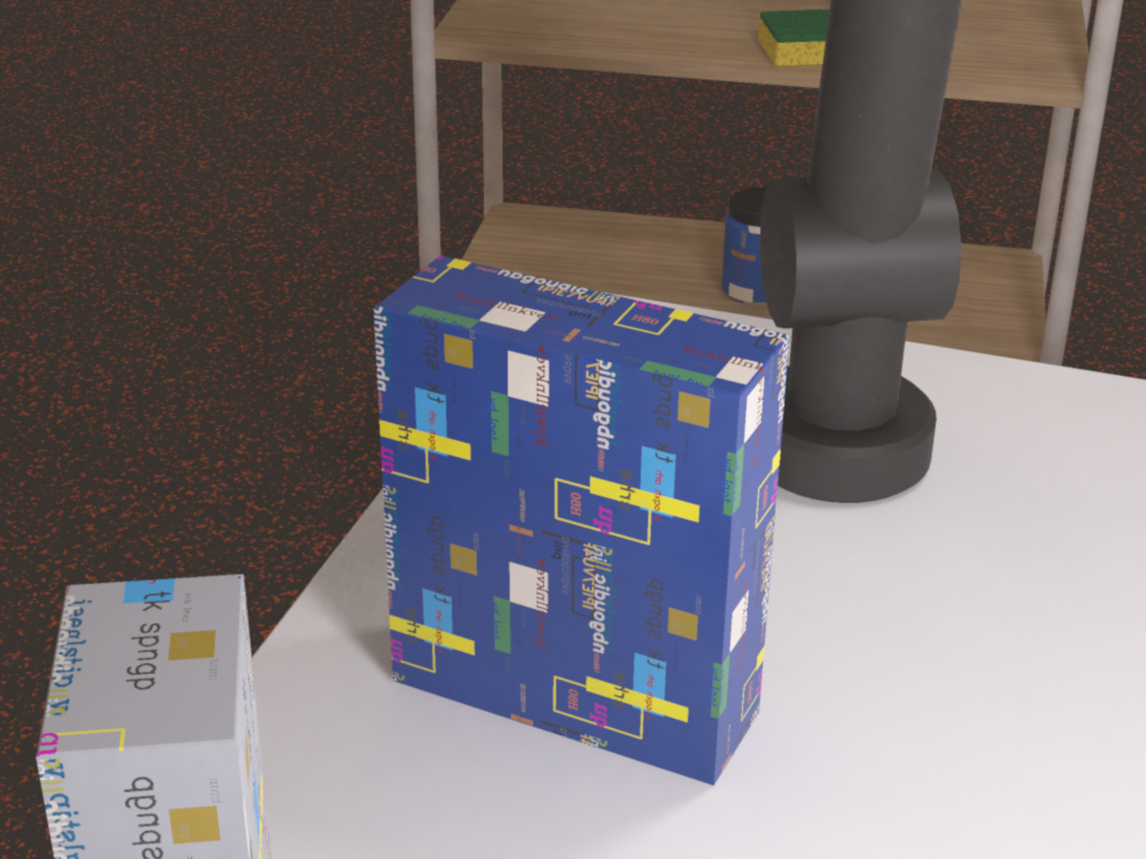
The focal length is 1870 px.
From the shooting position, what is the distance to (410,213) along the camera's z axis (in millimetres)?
2767

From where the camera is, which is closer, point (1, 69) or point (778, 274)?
point (778, 274)

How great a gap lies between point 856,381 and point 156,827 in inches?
19.47

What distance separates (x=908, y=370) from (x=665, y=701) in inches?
15.69

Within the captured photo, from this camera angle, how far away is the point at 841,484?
3.271ft

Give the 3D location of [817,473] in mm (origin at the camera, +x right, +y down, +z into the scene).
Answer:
(131, 24, 997)

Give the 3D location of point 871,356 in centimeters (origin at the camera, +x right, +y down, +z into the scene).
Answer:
(15.7, -3.8, 98.3)

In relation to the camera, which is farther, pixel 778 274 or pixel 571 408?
pixel 778 274

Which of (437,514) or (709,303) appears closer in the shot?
(437,514)

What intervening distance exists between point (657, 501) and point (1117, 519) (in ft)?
1.162

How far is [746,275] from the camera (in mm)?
1873

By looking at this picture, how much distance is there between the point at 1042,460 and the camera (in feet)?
3.435

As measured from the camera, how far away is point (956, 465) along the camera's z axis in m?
1.042

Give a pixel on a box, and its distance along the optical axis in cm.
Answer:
(580,509), 77.3 cm

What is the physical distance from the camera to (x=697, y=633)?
77.7cm

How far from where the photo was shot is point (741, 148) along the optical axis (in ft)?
9.815

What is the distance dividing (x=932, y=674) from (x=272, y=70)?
102.17 inches

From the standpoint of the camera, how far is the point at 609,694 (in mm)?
816
